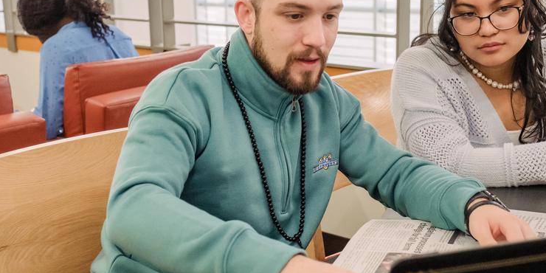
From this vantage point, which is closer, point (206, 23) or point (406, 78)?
point (406, 78)

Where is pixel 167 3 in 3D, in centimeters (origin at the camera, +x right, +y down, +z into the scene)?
(-61, -78, 420)

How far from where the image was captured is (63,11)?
338 cm

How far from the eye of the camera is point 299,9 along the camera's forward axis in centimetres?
109

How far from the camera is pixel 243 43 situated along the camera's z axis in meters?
1.19

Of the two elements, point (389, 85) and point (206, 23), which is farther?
point (206, 23)

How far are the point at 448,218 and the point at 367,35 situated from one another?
2.27 m

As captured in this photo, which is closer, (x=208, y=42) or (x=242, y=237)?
(x=242, y=237)

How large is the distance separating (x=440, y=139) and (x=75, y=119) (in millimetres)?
1392

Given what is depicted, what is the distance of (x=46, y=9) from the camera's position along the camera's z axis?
3.34 metres

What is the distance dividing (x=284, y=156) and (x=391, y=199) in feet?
0.70

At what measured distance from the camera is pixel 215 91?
1.14m

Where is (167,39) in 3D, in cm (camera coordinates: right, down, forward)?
(-63, -58, 431)

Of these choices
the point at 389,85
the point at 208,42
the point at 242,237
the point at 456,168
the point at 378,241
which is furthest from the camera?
the point at 208,42

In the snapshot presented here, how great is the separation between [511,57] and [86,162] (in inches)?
37.1

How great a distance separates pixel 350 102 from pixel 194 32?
616cm

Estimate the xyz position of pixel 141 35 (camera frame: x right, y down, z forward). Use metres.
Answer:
(-1.43, -1.09, 7.82)

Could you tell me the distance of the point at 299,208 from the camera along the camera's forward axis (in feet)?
4.08

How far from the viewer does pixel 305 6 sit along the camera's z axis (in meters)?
1.09

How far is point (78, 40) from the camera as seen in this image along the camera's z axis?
3.14 metres

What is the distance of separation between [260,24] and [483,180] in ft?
1.86

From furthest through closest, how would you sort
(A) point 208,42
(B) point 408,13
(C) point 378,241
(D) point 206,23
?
(A) point 208,42, (D) point 206,23, (B) point 408,13, (C) point 378,241

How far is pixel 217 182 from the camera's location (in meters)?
1.12
